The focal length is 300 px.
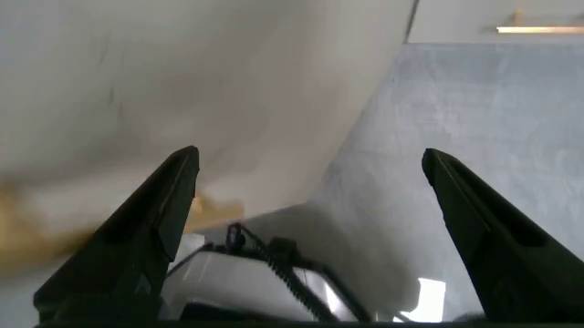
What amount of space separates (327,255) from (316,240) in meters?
0.049

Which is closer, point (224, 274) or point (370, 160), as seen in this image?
point (224, 274)

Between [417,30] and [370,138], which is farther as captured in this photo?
[370,138]

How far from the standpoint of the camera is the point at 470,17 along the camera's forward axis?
49.9 cm

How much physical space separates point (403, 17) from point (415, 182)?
0.388 metres

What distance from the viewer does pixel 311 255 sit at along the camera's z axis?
78.5cm

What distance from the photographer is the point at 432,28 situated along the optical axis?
542 mm

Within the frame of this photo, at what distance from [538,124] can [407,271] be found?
461 mm

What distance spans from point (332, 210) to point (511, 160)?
0.432 metres

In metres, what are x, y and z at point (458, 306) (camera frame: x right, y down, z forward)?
(0.400, 0.343, 0.705)

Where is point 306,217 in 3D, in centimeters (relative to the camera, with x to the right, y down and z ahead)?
(4.0, 14.1, 78.0)

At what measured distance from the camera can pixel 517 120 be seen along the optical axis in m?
0.690

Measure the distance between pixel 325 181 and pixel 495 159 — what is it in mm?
405

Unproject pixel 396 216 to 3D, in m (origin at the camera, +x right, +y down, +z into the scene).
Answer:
(0.259, 0.130, 0.729)

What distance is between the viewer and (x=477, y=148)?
0.706 m

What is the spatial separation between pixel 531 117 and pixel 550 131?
0.049 m

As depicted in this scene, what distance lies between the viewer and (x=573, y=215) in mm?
651

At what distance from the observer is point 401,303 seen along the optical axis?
0.737m

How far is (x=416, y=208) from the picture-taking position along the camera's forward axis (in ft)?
2.389

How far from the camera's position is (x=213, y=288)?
21.08 inches
